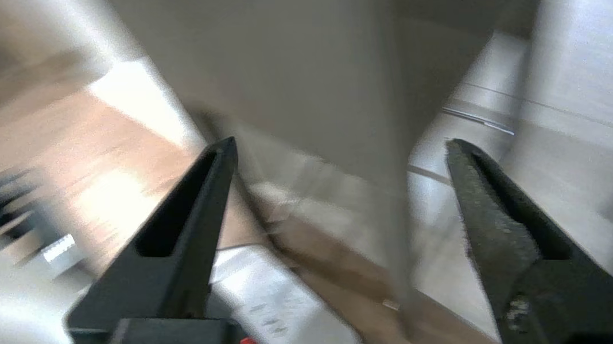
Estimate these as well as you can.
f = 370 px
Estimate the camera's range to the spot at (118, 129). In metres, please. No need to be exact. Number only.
1.30

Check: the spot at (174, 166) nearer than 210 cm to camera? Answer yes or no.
Yes.

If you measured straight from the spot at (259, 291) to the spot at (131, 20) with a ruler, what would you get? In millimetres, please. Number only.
430

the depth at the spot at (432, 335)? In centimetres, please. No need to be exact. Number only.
71

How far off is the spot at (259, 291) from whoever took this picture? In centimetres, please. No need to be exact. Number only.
59

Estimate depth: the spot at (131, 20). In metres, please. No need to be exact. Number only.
0.31

